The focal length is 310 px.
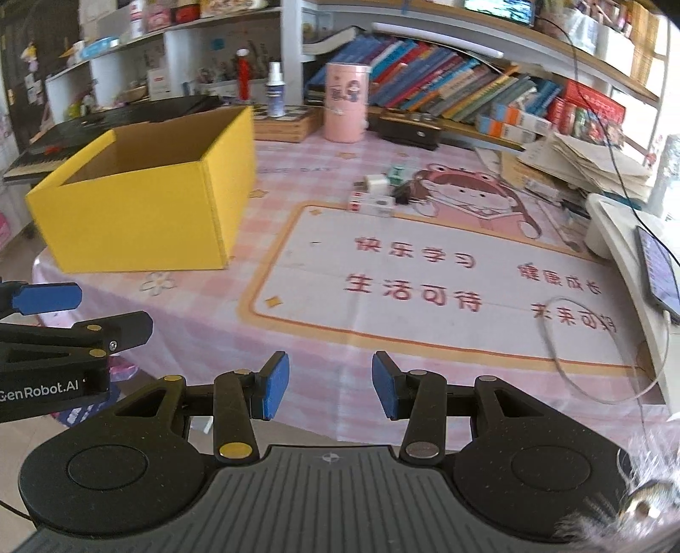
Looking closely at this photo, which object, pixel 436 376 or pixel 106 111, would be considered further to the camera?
pixel 106 111

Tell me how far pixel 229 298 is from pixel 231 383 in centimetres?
20.4

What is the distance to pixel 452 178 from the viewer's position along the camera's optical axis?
0.489m

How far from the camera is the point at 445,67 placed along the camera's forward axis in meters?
0.577

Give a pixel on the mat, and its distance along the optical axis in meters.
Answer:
[425, 272], 0.313 meters

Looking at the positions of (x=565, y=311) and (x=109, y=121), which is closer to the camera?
(x=565, y=311)

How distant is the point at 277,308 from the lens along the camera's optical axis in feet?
0.900

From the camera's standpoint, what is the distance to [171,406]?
6.9 cm

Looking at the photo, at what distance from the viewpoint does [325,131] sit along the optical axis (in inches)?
23.38

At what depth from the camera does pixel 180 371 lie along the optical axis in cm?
35.0

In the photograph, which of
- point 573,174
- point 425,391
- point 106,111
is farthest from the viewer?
point 106,111

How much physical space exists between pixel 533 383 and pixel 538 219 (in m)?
0.312

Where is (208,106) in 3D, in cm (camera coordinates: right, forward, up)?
(-30.4, 67.9, 44.5)

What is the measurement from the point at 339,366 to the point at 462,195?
347 millimetres

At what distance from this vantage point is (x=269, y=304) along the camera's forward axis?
0.910 ft

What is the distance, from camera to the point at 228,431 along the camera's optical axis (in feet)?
0.205

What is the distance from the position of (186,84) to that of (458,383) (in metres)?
1.030

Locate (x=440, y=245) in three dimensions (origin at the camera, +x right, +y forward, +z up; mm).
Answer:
(129, 348, 42)
